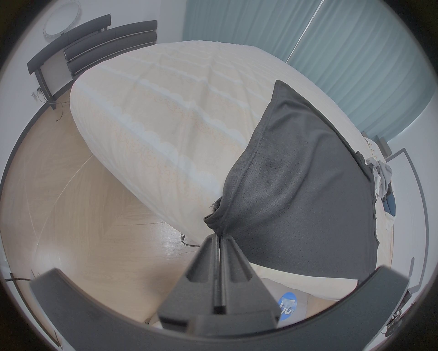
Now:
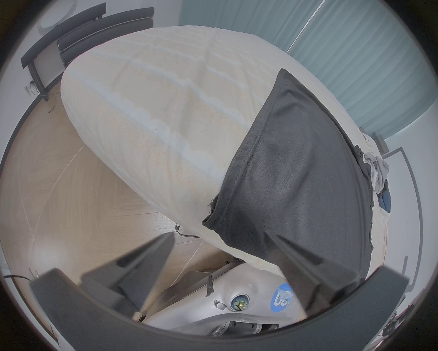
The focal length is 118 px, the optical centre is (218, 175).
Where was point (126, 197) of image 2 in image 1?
[132, 207]
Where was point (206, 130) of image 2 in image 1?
[210, 151]
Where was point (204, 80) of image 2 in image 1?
[207, 101]
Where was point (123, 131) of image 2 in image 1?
[135, 152]
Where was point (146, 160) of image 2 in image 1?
[157, 178]
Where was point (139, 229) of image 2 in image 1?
[145, 238]
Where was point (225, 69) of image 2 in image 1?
[227, 88]
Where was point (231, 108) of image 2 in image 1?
[233, 129]
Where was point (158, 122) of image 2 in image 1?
[167, 144]
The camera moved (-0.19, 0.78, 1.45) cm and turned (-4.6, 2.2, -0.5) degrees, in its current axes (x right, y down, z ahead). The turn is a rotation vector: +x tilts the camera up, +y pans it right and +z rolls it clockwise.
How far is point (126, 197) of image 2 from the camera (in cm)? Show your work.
In image 1: (132, 207)
Lens distortion: too large to triangulate
Estimated depth ≈ 38.6 cm
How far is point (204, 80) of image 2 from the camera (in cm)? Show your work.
In image 1: (207, 101)
Lens distortion: too large to triangulate
Estimated depth ≈ 14.0 cm
